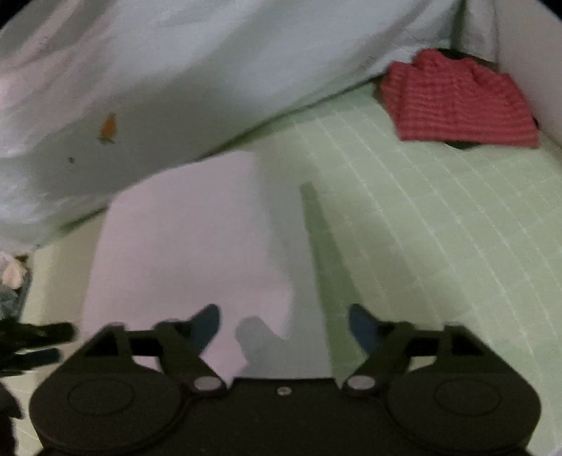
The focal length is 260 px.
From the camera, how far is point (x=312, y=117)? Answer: 0.425 meters
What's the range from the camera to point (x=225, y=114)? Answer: 0.408 meters
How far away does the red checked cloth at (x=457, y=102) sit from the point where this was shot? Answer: 0.293 meters
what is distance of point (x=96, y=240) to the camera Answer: 0.385 meters
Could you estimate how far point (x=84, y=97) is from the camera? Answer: 0.293 meters
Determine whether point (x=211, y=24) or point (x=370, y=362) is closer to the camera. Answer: point (x=370, y=362)
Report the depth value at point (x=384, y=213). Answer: 0.265 meters
